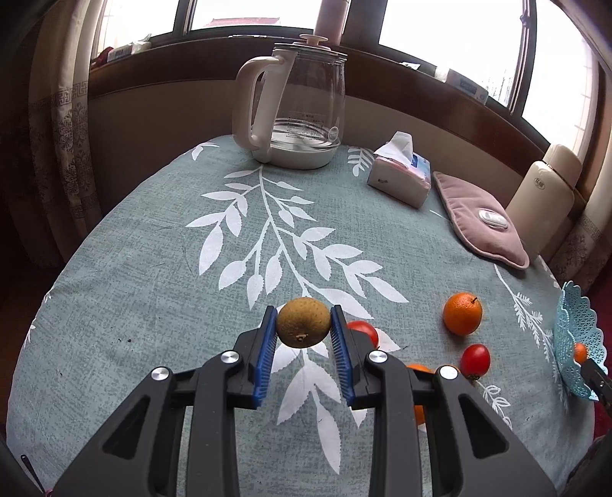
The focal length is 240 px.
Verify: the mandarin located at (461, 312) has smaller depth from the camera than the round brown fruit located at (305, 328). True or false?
False.
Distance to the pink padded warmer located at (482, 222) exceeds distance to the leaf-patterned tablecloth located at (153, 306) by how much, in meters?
0.146
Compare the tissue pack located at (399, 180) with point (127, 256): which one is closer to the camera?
point (127, 256)
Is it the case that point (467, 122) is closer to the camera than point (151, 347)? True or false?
False.
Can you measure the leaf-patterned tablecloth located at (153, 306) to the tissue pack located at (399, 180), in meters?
0.326
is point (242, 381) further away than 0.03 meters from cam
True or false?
True.
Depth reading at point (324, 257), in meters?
0.207
